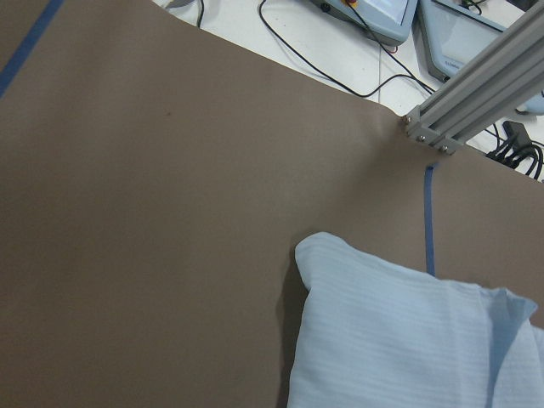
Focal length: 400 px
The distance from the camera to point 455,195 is 17 inches.
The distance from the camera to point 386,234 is 15 inches.
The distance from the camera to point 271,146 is 15 inches.
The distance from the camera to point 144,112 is 13 inches.
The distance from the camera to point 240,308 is 12 inches.
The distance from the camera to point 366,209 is 15 inches.
